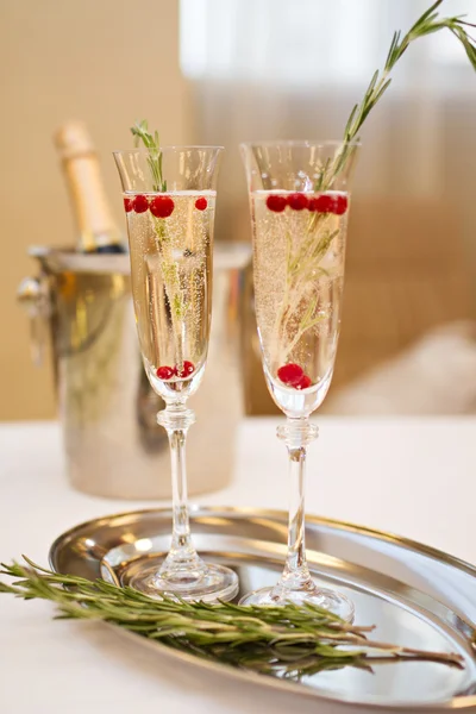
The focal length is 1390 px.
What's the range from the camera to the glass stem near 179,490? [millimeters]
~755mm

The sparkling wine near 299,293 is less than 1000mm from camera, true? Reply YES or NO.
YES

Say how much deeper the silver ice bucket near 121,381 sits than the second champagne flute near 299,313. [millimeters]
~214mm

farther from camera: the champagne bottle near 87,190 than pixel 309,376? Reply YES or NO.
YES

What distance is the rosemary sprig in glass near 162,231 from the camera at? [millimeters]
~714mm

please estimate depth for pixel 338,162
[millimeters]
~688mm

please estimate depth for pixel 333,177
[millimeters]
~689mm

